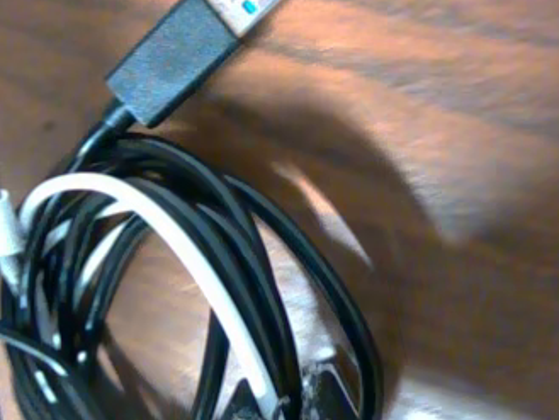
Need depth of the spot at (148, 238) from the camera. Approximately 13.8 cm.
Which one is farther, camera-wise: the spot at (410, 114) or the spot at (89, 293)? Looks like the spot at (89, 293).
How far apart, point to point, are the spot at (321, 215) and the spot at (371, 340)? roughly 2.7 cm
